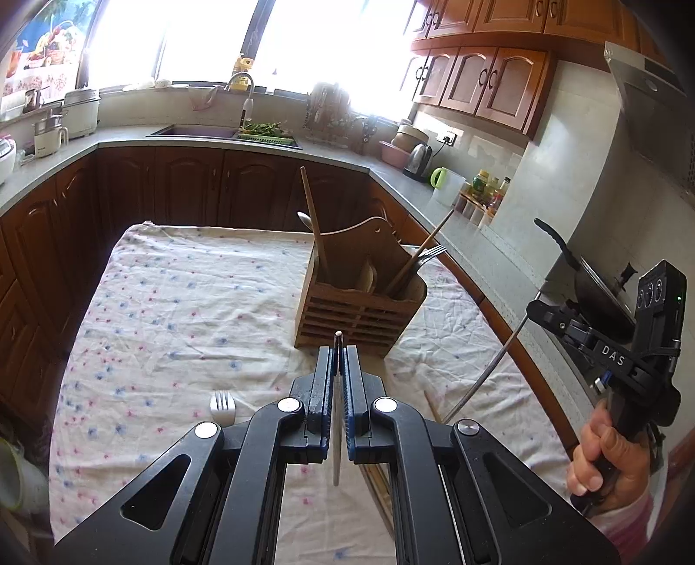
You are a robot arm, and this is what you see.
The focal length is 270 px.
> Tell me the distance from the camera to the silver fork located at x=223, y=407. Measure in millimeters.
256
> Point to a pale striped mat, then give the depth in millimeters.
pale striped mat not visible
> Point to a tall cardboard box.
not in view
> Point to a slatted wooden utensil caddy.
x=363, y=300
